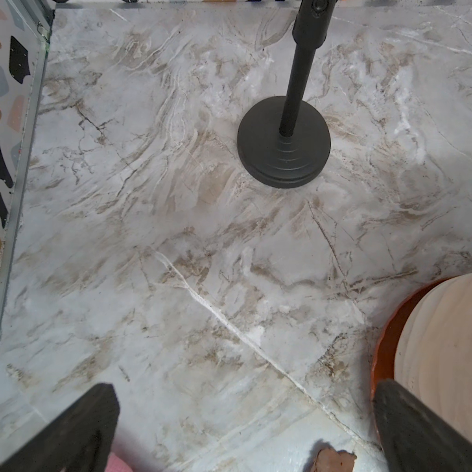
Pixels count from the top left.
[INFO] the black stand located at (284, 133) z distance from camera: 0.305 m
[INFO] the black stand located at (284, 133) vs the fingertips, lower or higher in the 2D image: Higher
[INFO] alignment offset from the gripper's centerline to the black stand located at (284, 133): Right 0.044 m / up 0.058 m
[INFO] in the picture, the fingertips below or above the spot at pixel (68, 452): Above
